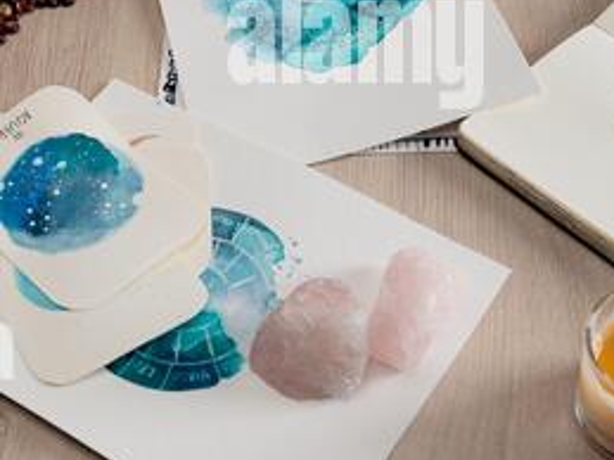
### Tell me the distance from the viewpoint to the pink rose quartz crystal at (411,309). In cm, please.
92.0

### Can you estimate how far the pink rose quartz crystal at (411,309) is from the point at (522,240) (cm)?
8.5

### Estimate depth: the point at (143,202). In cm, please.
94.6

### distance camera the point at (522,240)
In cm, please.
96.6

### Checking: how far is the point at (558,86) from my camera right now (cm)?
102.8

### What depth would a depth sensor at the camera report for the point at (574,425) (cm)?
89.7

